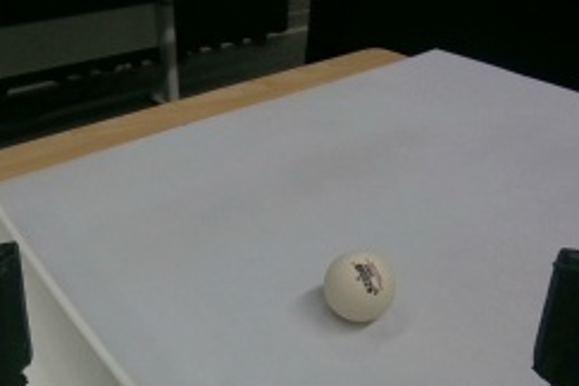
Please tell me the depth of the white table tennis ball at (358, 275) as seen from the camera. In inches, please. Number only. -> 10.9
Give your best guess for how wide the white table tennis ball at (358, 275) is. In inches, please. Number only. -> 1.4
